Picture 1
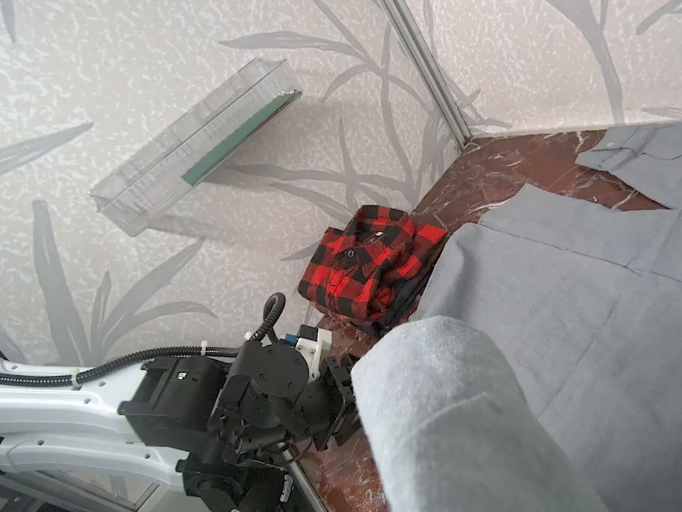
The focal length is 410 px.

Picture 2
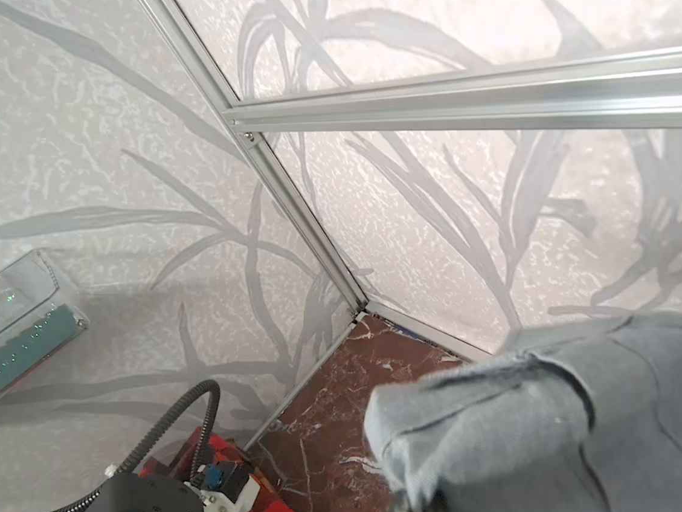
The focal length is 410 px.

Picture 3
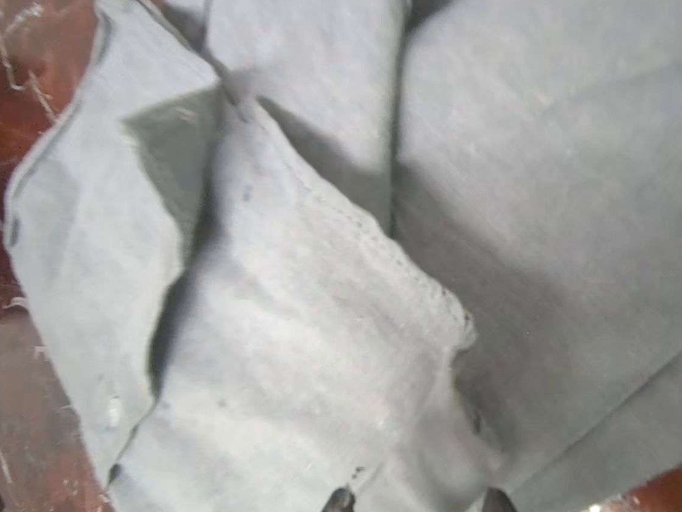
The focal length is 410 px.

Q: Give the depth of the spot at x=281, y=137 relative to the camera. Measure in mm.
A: Depth: 128mm.
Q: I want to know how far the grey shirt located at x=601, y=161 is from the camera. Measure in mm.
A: 91mm, roughly.
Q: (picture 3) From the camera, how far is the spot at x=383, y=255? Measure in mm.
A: Approximately 109mm.
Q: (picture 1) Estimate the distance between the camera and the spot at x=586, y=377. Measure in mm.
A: 391mm.
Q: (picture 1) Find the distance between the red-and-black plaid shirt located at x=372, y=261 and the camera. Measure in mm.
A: Estimated at 706mm.
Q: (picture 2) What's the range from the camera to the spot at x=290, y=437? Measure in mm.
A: Estimated at 676mm.
